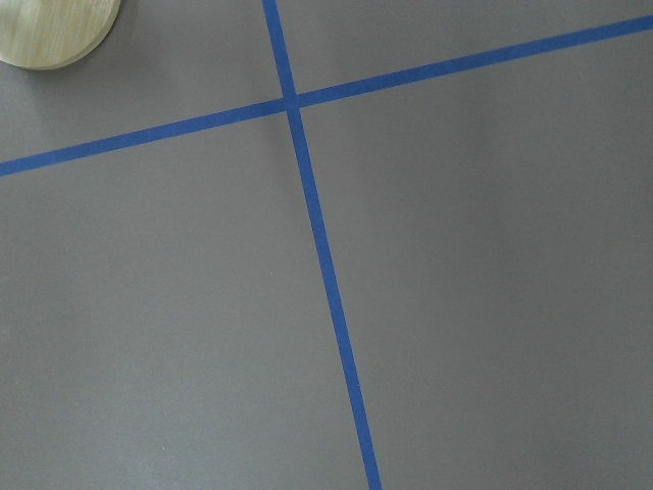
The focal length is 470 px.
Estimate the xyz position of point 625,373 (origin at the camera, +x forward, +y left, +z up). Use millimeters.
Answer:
(371, -234, -98)

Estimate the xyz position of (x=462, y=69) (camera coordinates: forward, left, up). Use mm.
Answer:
(352, -100, 132)

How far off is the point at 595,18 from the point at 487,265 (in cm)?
19.7

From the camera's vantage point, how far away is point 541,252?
0.363m

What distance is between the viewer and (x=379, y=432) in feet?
1.248

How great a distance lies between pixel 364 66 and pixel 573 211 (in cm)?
19.2

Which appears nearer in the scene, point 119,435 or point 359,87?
point 359,87

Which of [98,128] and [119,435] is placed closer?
[98,128]

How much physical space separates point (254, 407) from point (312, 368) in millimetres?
57

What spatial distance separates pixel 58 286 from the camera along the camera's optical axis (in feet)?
1.229

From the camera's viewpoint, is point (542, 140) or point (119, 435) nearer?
point (542, 140)

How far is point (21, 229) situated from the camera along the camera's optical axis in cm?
37.1

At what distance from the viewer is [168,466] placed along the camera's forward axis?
38.7 cm

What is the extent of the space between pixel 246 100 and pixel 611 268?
12.06 inches

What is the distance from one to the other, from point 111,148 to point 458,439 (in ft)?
1.163

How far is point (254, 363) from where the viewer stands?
1.238 ft

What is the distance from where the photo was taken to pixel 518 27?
13.68 inches

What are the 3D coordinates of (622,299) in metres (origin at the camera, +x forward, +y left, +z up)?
(0.365, -0.228, -0.040)

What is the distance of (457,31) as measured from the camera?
1.145 ft

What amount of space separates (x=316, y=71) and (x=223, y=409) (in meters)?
0.273

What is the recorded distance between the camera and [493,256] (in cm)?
36.4
